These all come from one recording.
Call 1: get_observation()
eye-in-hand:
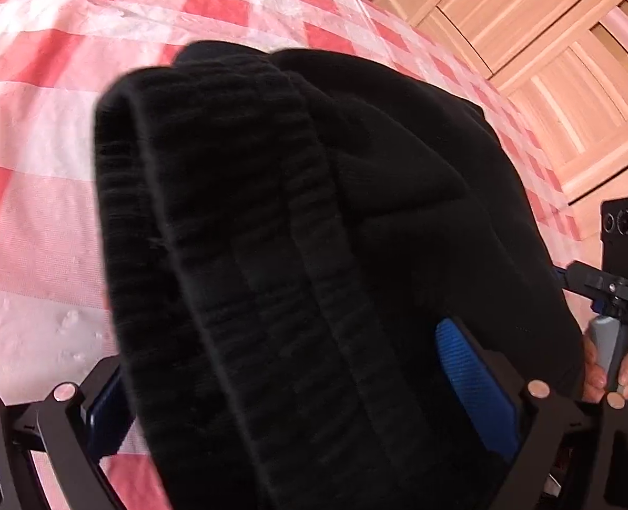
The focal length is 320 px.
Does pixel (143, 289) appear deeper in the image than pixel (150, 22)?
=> Nope.
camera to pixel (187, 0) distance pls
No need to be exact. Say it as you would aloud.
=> Nineteen centimetres.
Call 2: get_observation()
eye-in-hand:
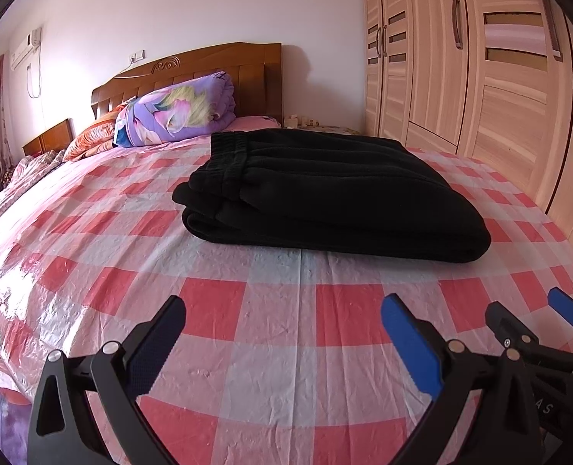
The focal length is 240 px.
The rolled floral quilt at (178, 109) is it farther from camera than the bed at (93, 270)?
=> Yep.
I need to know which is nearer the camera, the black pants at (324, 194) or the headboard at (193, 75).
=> The black pants.
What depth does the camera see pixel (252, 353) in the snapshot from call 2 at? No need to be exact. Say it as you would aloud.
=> Fifteen centimetres.
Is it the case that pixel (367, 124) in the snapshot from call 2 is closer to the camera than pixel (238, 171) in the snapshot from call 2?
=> Nope.
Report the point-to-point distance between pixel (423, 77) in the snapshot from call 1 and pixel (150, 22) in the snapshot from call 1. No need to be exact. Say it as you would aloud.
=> Thirty-three centimetres.
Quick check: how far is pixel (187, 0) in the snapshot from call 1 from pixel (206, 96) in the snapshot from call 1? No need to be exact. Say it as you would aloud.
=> Twenty-two centimetres.
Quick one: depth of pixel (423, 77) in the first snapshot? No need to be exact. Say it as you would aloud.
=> Thirty-five centimetres.
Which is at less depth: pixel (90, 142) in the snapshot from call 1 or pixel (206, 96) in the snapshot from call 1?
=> Pixel (206, 96) in the snapshot from call 1.
